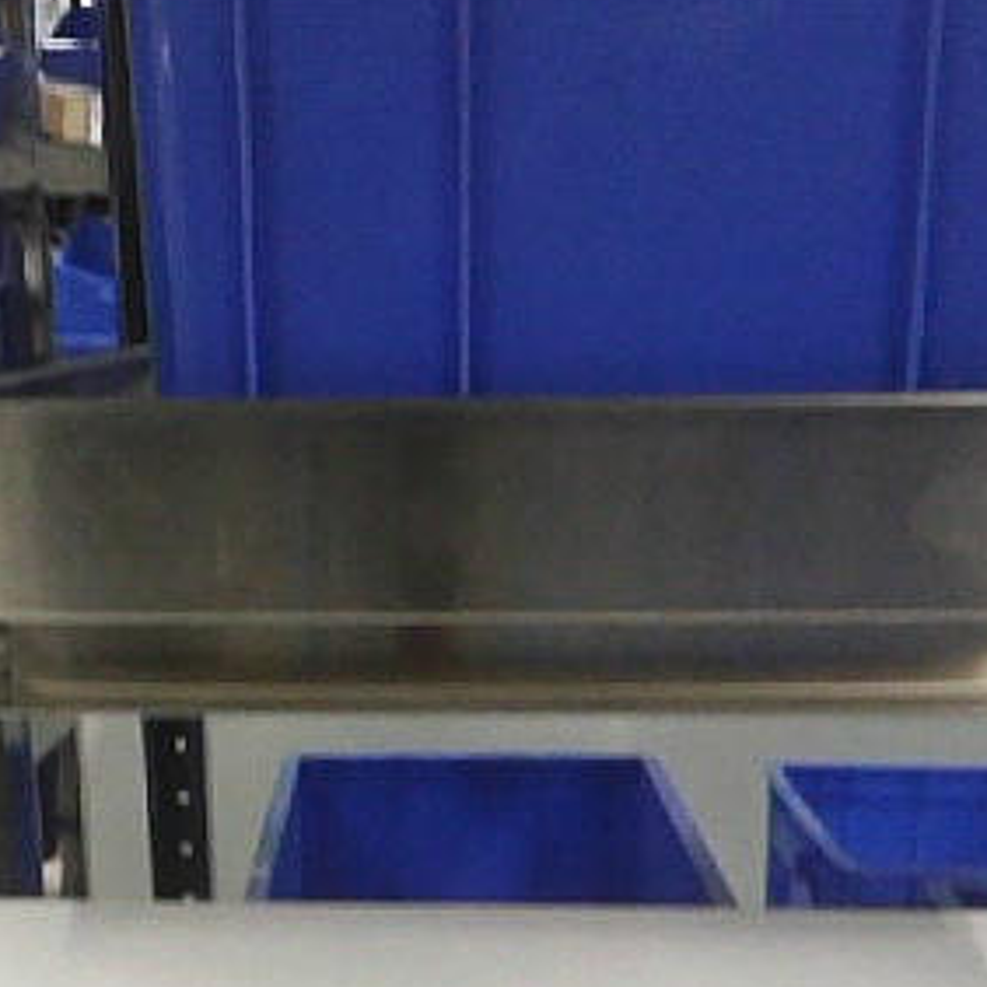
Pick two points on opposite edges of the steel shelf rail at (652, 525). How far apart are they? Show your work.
Physical span ≈ 10.2 cm
Endpoints: (652, 400), (652, 705)
Apparent span = 705 − 400 = 305 px
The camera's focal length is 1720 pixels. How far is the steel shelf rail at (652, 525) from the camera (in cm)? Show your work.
Depth = focal length × physical span / apparent span = 1720 × 10.2 / 305 = 57.5 cm
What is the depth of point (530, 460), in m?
0.53
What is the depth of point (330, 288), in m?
0.53
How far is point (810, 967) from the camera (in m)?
0.55
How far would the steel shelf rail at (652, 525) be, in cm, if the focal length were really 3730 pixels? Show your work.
Depth = focal length × physical span / apparent span = 3730 × 10.2 / 305 = 124.7 cm
